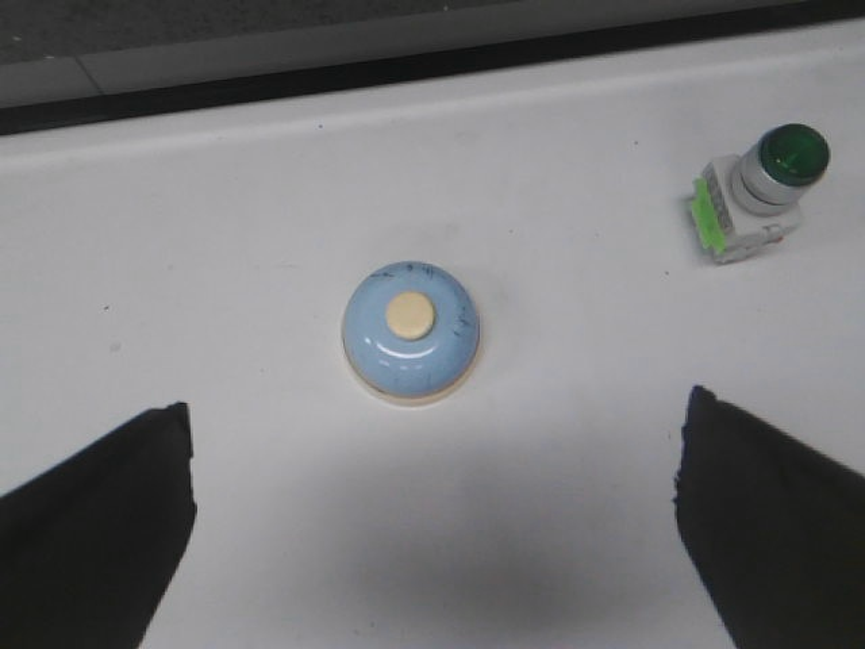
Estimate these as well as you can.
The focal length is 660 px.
The width of the bell located at (410, 330) is 6.0 cm.
The camera's distance to the bell located at (410, 330) comes out to 26.9 cm.
